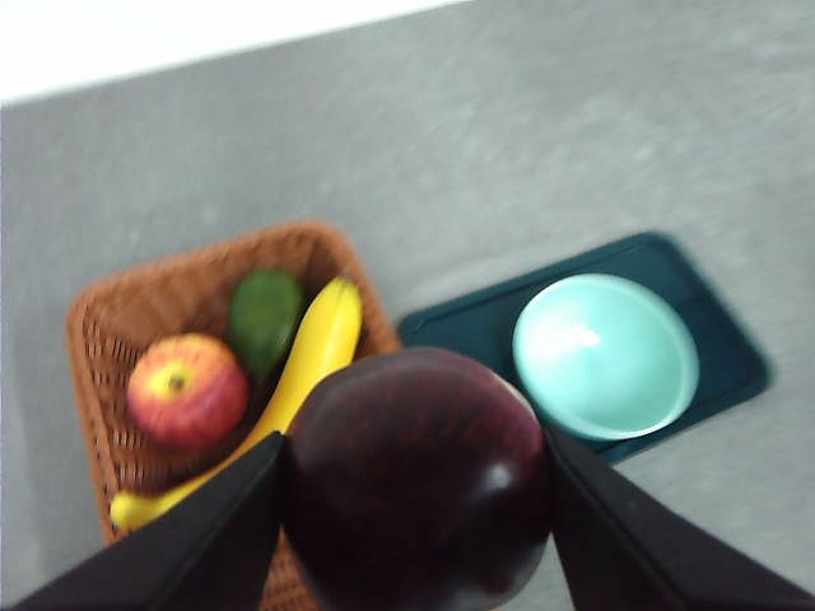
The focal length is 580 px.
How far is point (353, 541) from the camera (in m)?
0.094
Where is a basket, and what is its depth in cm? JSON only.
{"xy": [116, 307], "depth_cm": 39.7}
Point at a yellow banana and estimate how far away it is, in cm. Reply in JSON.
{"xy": [312, 350], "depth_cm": 37.6}
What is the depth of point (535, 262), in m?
0.504
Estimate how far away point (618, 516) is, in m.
0.085
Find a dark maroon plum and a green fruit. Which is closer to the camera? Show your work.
Dark maroon plum: pixel (419, 481), depth: about 9.5 cm
Green fruit: pixel (264, 320), depth: about 38.6 cm
Compare the depths: 9.5 < 38.6
Closer to the camera: dark maroon plum
